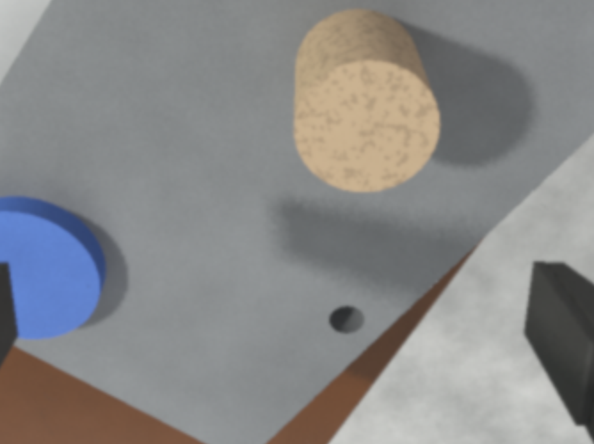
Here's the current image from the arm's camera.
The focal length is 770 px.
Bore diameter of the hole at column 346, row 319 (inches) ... 0.4
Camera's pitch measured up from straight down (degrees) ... 33
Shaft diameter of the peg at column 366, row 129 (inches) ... 1.1
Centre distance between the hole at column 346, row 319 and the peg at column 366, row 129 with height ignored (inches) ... 3.0
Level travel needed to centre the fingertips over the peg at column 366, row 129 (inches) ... 1.1
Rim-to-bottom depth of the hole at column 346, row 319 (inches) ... 0.4
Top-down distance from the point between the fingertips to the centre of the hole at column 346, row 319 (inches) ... 2.2
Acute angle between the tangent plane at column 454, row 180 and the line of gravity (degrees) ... 90
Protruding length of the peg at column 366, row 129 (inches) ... 1.3
